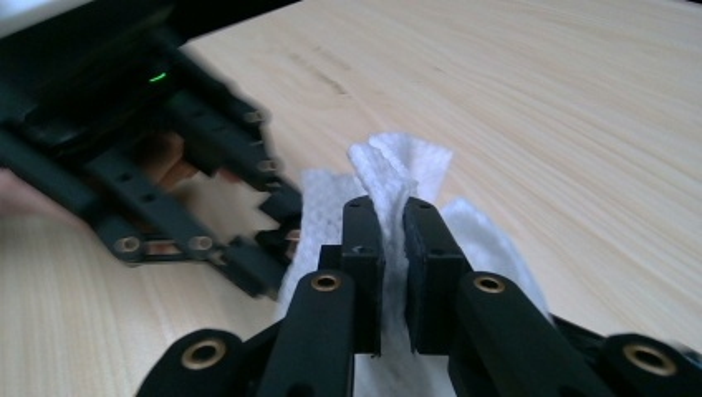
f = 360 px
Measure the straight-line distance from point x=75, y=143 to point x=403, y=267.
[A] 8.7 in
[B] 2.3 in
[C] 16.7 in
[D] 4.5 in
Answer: [D]
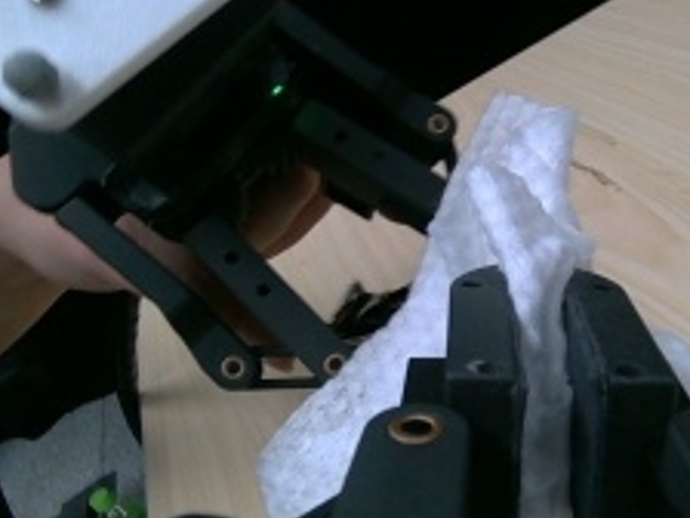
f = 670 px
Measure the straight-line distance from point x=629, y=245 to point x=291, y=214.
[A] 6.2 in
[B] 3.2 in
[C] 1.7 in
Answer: [A]
